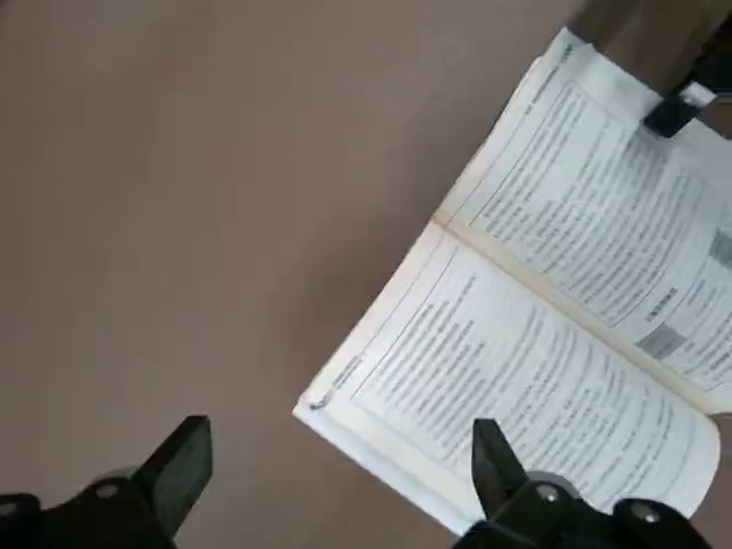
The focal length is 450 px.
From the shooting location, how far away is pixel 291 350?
0.306 metres

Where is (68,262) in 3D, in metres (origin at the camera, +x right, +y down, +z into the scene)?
(-0.206, -0.013, 0.302)

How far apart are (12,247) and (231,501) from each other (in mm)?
230

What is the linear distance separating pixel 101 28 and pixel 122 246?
0.503ft

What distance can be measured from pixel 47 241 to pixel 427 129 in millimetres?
274

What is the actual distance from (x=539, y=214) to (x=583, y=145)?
0.183 ft

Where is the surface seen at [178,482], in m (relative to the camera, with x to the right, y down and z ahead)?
(-0.051, 0.054, 0.118)

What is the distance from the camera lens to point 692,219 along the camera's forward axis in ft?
0.951

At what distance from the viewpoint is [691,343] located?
11.32 inches

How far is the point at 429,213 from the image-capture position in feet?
1.018

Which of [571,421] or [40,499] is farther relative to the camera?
[40,499]

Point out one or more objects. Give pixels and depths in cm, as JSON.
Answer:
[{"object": "book", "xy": [549, 333], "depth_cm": 28.2}]

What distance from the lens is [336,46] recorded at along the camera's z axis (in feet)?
1.020

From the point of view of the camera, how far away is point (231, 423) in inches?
11.96

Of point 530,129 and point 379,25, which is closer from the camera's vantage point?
point 530,129

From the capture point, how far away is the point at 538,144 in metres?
0.283

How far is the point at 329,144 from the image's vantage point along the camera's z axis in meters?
0.309
